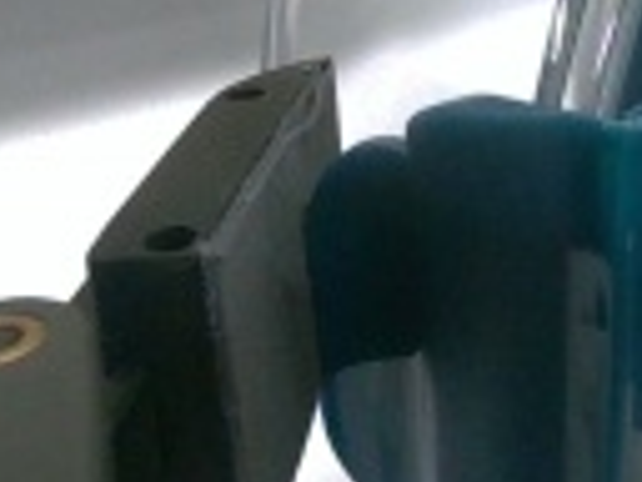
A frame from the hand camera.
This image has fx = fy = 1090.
### Give the depth of the spot at (448,358) relative to the camera.
Options: 91mm | 186mm
91mm

### the camera and the spot at (22,52) more than 580mm apart?
Options: Yes | No
No

### Estimate the distance that separates the spot at (32,133) and the spot at (293,138).
Options: 112mm | 323mm | 190mm | 549mm
190mm

### Straight-line distance, the spot at (569,293) to the spot at (343,313)?
Options: 25mm | 13mm
25mm

### quick q: the spot at (32,133) farther from cam than the spot at (293,138)?
Options: Yes | No
Yes

### Check: the spot at (569,293) nearer than 200mm to camera?
Options: Yes | No
Yes

### What is the depth value of the spot at (539,449)?
Options: 88mm | 22mm | 173mm | 44mm
88mm

### what depth is the spot at (343,313) at
Options: 196mm | 101mm
101mm

